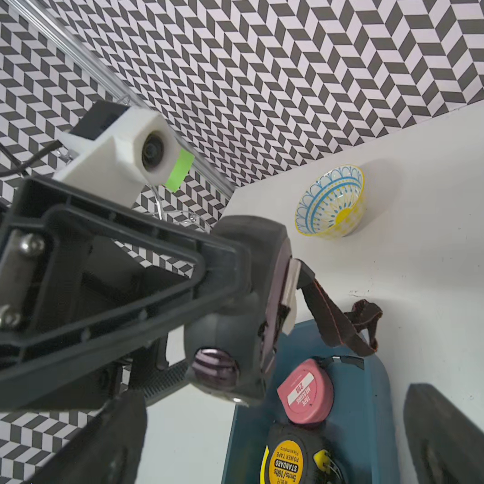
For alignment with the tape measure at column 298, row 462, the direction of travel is right.
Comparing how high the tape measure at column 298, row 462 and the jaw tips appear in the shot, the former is lower.
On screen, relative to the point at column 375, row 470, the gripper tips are higher.
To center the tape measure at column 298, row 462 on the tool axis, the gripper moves 4 centimetres right and 23 centimetres down.
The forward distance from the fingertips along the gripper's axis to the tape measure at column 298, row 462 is 10 centimetres.
